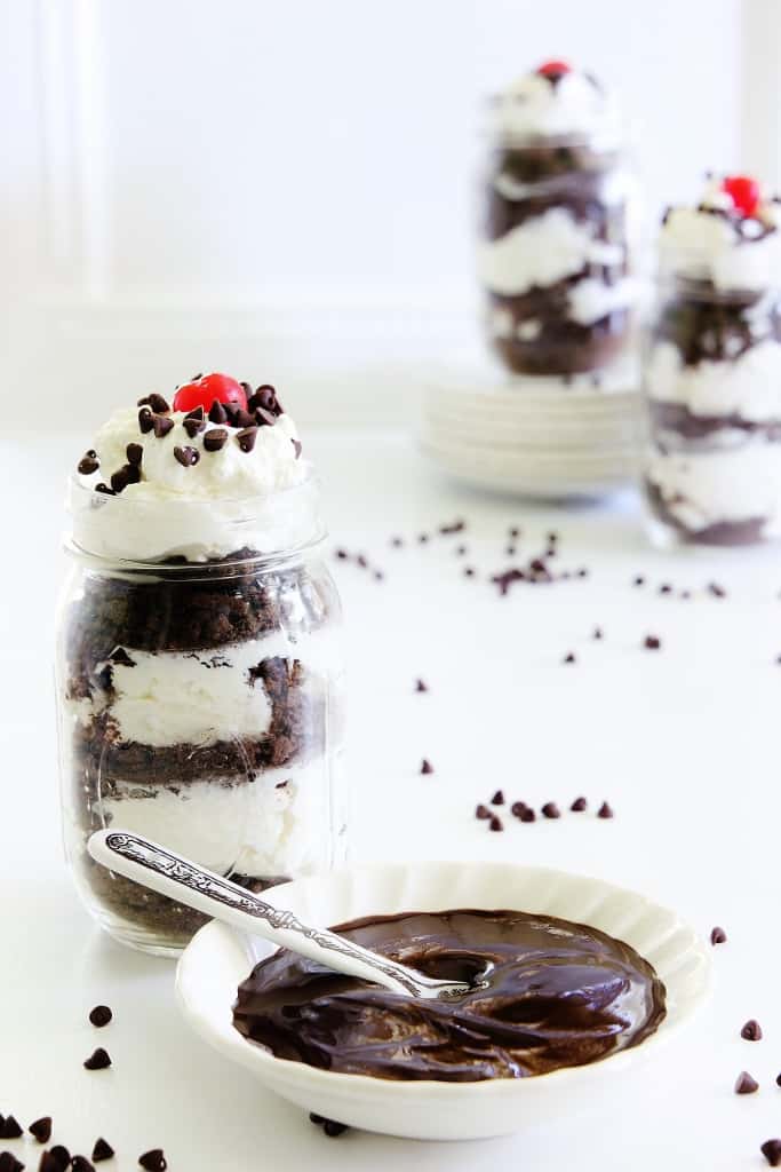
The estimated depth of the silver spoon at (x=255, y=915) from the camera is 0.64 m.
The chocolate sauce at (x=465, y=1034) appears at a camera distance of 0.61 m.
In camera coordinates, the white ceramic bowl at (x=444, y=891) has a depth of 0.68 m.
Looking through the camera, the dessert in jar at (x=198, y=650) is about 0.66 m away.
